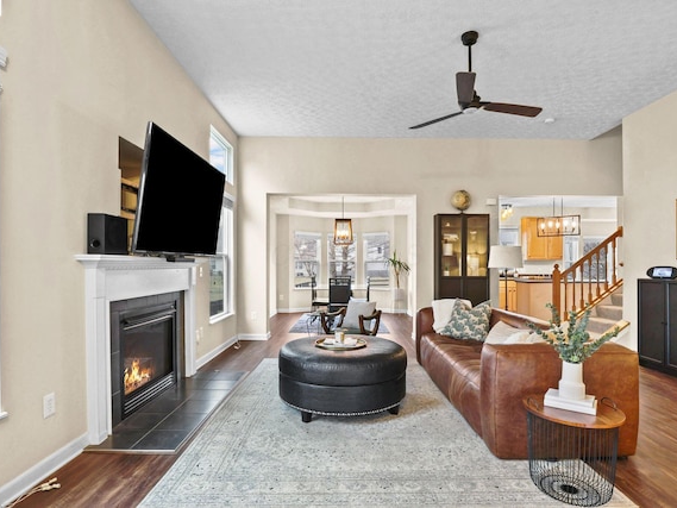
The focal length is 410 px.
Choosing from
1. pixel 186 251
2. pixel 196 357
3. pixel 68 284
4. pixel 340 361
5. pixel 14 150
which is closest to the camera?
pixel 14 150

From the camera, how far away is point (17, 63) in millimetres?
2172

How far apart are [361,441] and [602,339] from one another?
1.64m

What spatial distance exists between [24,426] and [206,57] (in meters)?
3.39

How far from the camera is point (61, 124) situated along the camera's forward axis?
2.50m

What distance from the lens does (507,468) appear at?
2420 mm

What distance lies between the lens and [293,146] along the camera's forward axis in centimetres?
646

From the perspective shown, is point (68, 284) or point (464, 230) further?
point (464, 230)

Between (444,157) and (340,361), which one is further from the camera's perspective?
(444,157)

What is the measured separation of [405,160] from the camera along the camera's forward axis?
6.48 meters

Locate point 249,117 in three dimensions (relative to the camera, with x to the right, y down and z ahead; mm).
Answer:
(-1218, -1873, 5576)

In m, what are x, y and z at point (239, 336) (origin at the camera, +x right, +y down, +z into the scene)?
(-1.56, 1.30, 6.47)

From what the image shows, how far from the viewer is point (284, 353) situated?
3.33 m

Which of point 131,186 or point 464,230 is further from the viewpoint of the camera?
point 464,230

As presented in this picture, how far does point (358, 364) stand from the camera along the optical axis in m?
3.06

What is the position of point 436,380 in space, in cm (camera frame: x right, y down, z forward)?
(95, 122, 391)

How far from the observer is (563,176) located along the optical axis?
6.44 metres

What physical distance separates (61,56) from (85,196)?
857mm

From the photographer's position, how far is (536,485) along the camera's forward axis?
222 cm

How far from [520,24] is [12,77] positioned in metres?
3.55

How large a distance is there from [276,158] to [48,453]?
493 cm

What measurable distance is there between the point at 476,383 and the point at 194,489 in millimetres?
1896

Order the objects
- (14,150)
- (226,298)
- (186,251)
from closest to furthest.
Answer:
1. (14,150)
2. (186,251)
3. (226,298)
